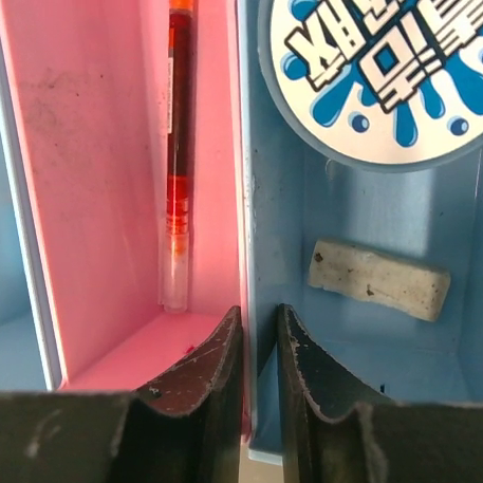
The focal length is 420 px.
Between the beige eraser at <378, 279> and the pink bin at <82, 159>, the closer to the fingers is the beige eraser.
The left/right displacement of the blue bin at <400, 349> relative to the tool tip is 5.8 cm to the right.
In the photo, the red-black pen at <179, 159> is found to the left of the gripper.
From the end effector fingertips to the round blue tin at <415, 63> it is 9.2 cm.
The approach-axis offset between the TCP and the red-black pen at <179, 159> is 6.7 cm.
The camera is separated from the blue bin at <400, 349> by 17.7 cm.
